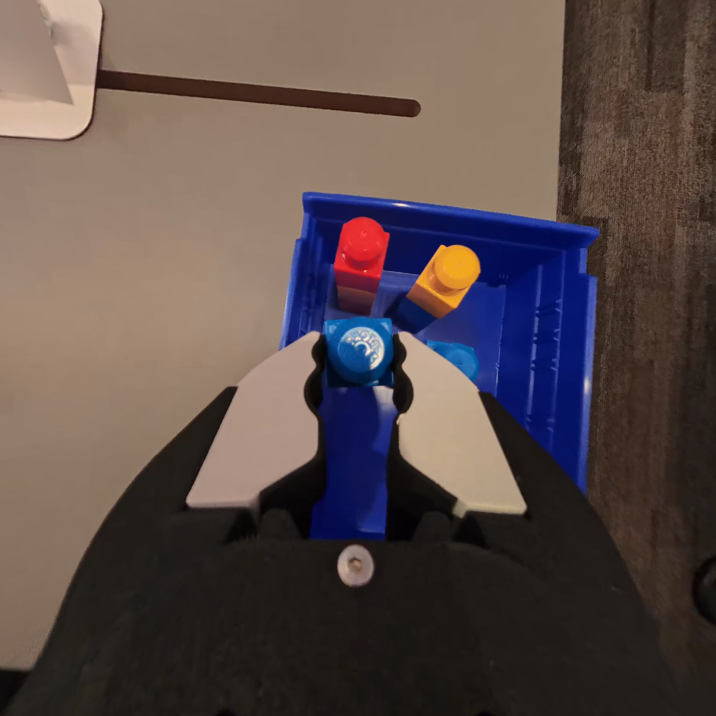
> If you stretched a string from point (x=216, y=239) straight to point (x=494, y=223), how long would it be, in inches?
10
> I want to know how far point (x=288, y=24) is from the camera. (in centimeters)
33
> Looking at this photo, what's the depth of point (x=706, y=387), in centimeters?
106
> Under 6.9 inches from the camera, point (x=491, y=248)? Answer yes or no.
no
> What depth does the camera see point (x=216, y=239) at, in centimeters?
31
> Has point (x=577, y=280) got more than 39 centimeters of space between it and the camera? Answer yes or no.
no
